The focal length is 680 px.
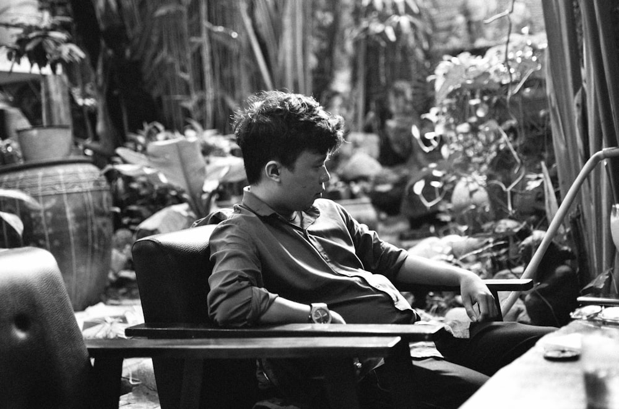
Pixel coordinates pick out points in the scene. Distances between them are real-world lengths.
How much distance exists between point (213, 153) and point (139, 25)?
192cm

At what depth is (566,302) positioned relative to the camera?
3.05m

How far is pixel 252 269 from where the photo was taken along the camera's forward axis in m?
1.70

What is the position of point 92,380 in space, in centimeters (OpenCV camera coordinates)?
(-53, 43, 166)

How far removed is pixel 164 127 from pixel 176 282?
6.03 metres

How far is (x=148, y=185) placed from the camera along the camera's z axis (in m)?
6.21

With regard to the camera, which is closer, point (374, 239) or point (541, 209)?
point (374, 239)

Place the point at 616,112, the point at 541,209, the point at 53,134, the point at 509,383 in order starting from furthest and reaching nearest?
1. the point at 53,134
2. the point at 541,209
3. the point at 616,112
4. the point at 509,383

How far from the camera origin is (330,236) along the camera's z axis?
79.0 inches

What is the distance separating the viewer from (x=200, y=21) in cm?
702

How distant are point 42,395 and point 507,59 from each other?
278 cm

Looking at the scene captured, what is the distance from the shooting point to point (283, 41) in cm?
705

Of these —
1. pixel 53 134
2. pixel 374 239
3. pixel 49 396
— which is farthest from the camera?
pixel 53 134

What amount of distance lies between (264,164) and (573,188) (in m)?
1.29

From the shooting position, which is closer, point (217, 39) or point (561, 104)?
point (561, 104)

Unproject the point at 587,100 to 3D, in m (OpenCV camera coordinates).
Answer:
(1.17, -0.44, 2.83)

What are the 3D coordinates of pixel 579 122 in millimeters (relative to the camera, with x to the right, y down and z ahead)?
(1171, -355, 2930)

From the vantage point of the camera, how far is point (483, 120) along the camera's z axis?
423 cm

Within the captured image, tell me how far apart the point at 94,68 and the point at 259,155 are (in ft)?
19.3

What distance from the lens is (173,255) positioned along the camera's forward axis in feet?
5.88

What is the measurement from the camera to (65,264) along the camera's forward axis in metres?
4.69

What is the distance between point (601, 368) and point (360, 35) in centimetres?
773
